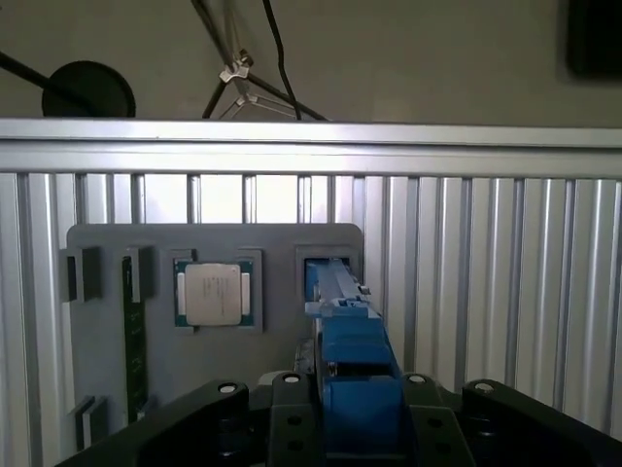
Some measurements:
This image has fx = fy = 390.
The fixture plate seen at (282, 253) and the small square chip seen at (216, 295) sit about 5.4 cm from each other.
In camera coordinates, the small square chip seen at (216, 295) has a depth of 26.2 cm.
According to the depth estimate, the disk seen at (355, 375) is 11.2 cm from the camera.
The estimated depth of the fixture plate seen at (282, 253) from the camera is 27.5 cm.
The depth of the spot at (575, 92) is 111.4 cm.
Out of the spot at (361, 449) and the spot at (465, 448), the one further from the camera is the spot at (361, 449).
